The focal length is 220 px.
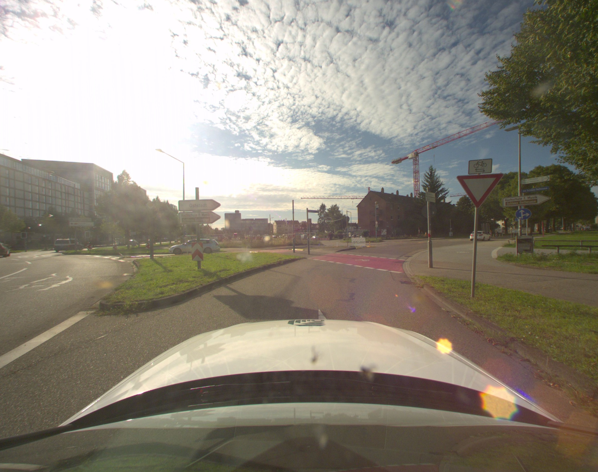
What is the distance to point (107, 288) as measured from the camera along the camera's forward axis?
7031 mm

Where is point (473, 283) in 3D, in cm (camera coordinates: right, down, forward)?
(485, 136, 635)

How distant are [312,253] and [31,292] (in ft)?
48.4

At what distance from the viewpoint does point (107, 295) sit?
601 cm

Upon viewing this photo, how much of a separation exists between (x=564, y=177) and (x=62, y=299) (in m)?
19.0

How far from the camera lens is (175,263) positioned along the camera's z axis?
11.7 meters

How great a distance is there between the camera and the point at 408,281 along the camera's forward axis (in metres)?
7.18

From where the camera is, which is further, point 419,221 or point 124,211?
point 419,221

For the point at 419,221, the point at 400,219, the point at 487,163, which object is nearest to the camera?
the point at 487,163

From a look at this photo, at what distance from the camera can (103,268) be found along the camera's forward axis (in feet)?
39.5

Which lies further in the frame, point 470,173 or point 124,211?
point 124,211

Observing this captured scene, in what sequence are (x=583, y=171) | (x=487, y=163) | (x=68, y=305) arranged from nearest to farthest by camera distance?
1. (x=487, y=163)
2. (x=68, y=305)
3. (x=583, y=171)

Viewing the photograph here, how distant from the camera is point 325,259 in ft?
44.6

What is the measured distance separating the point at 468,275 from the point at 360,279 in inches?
151

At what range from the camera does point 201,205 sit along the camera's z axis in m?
9.20

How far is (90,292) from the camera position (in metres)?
6.50

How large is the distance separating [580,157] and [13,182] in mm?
124181

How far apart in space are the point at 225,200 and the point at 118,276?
556 centimetres

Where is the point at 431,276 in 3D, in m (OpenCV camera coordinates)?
(4.35, 1.40, 7.61)

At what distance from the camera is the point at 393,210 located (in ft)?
196

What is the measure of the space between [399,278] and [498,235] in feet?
185

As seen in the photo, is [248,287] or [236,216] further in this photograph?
[236,216]

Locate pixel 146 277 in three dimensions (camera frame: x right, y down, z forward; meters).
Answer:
(-5.35, 1.44, 7.65)
